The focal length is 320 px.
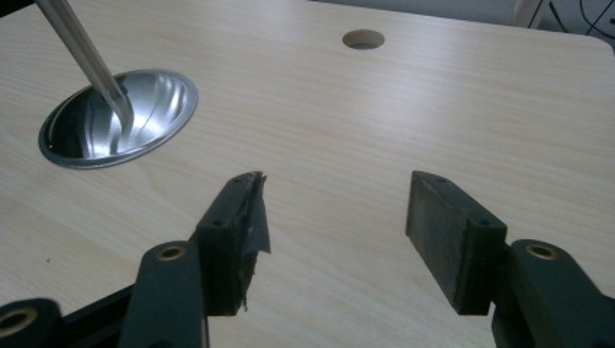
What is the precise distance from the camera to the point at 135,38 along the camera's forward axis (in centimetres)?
42.4

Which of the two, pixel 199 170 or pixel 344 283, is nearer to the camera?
pixel 344 283

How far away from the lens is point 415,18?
0.395 metres

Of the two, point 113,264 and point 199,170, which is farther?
point 199,170

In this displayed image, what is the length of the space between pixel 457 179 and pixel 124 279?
24.6 cm

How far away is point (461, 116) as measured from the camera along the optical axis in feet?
0.910

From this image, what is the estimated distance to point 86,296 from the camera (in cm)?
20.3

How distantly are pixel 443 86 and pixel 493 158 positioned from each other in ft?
0.315

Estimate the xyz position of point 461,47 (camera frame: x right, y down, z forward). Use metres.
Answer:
(0.171, -0.140, 0.346)

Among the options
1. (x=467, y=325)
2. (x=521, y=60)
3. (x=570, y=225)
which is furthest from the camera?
(x=521, y=60)

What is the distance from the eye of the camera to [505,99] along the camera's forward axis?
11.29 inches

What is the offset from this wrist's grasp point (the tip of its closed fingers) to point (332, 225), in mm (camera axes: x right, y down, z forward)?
(9, 30, 109)

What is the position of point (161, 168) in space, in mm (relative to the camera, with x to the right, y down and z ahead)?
(-124, -4, 268)

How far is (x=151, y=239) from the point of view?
22.5 centimetres

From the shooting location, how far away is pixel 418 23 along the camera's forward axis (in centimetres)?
38.5

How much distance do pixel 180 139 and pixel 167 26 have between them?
24.4cm

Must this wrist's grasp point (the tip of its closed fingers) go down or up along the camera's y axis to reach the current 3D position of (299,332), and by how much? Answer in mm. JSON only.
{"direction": "down", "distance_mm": 85}

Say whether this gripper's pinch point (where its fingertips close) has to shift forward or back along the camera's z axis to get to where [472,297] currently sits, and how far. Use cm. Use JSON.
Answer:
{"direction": "back", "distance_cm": 4.1}

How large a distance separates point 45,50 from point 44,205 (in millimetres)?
300

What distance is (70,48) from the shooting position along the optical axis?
0.248 meters

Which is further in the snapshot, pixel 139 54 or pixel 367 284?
pixel 139 54

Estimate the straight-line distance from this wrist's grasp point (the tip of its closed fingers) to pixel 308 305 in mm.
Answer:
106

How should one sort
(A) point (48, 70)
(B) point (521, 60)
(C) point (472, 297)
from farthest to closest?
(A) point (48, 70)
(B) point (521, 60)
(C) point (472, 297)

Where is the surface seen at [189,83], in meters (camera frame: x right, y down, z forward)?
(-0.127, -0.097, 0.338)

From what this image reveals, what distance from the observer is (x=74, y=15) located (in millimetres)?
240

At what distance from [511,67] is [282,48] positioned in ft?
0.810

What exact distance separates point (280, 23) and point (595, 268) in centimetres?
40.1
